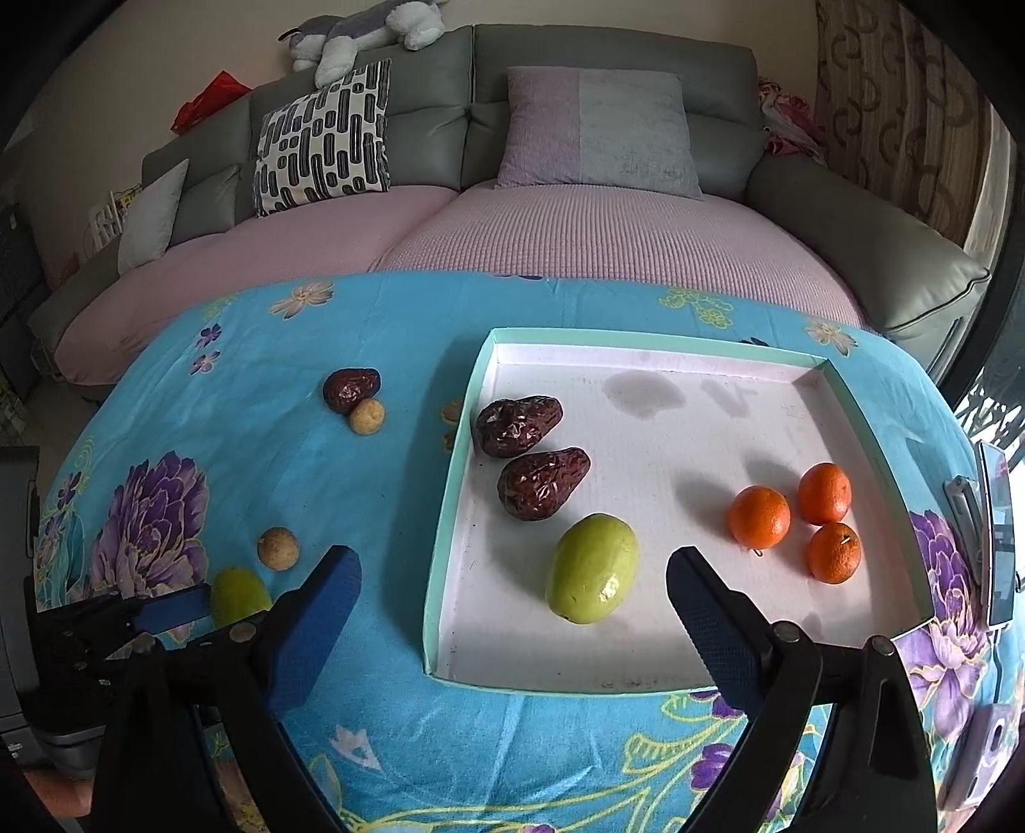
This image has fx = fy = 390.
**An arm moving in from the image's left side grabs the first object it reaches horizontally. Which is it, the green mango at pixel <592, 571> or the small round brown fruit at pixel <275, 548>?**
The small round brown fruit.

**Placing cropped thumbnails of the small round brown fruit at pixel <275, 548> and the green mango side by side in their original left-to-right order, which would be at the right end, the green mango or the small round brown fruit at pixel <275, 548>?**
The green mango.

